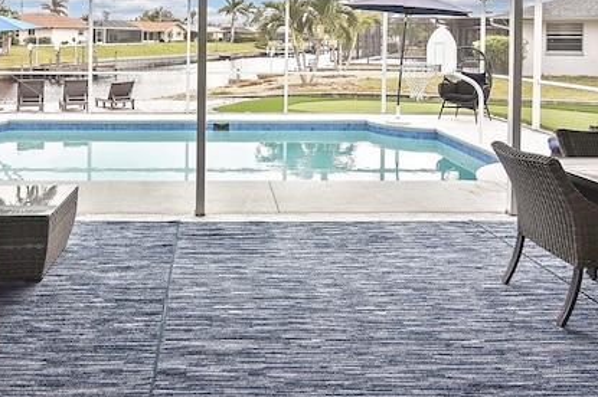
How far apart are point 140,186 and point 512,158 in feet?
15.4

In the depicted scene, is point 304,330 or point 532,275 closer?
point 304,330

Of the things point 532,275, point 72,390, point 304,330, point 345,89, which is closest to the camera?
point 72,390

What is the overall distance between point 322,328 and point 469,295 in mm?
1035

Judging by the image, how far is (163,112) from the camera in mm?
14948

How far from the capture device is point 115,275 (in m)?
5.28

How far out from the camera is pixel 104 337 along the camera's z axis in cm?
416

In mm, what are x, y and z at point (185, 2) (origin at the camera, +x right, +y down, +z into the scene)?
(-1853, -3204, 14705)

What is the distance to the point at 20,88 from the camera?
14818 mm

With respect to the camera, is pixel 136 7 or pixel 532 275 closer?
pixel 532 275

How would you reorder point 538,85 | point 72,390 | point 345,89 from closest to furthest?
point 72,390 < point 538,85 < point 345,89

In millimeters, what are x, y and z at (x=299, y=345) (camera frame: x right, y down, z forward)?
(-1, 668, 4135)

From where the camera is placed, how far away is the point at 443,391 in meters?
3.60

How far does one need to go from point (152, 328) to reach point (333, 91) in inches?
547

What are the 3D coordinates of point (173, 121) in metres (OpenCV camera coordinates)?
(-1.93, -1.19, 13.91)

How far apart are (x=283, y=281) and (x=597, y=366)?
6.31 feet

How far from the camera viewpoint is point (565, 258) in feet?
14.7

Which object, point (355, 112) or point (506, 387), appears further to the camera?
point (355, 112)

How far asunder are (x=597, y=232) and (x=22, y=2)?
12293mm

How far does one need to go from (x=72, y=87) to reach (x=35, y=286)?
1037 cm

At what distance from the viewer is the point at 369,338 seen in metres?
4.27

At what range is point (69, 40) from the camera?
51.5 ft

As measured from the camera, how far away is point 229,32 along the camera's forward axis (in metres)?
16.5
